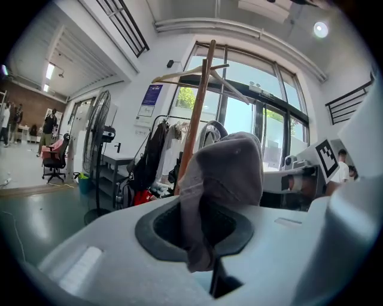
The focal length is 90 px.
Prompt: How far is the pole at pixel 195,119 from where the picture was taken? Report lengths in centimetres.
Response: approx. 28.3 cm

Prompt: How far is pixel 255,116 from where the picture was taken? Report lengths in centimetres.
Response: approx. 148.9 cm

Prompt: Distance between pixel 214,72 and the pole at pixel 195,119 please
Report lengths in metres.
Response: approx. 0.264 m

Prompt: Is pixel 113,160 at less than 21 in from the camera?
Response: no

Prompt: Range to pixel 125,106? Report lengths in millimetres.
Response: approx. 1413 mm

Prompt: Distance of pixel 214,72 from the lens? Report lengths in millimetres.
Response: approx. 313 mm

